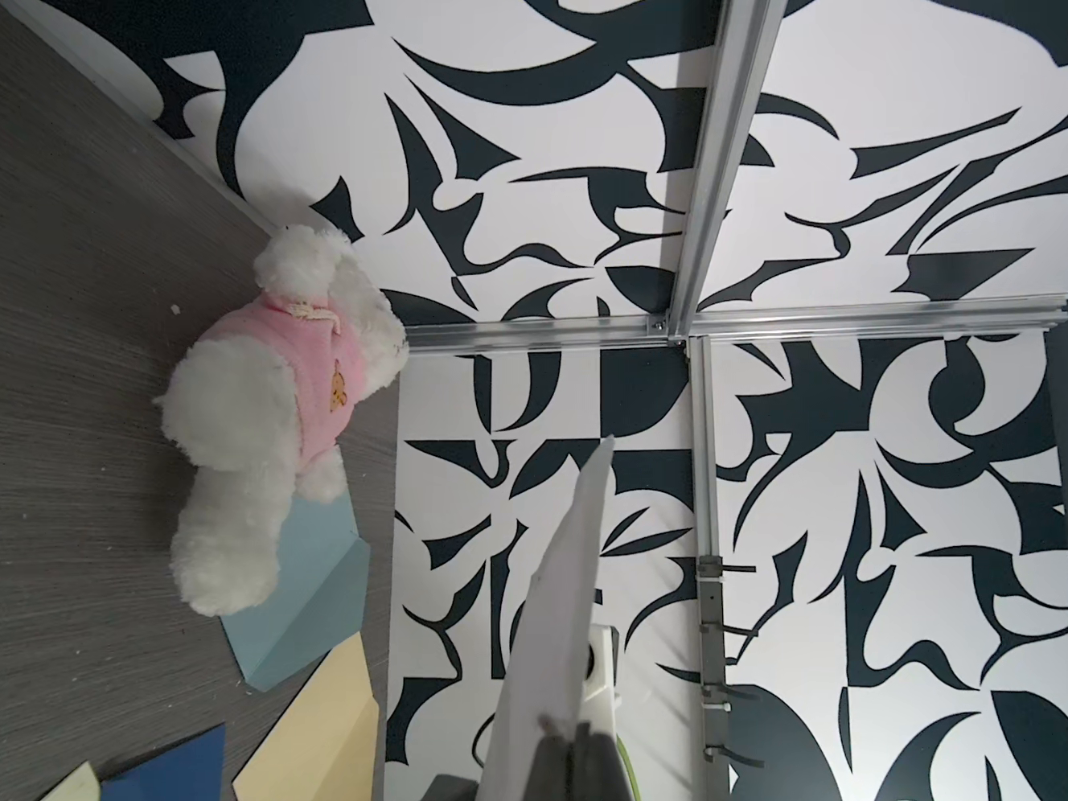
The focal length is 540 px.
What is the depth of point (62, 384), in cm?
31.0
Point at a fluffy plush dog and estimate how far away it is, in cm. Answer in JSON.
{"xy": [272, 417], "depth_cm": 29.9}
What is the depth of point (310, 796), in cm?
54.8
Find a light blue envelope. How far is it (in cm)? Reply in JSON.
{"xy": [314, 600], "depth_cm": 55.7}
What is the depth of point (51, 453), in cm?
30.3
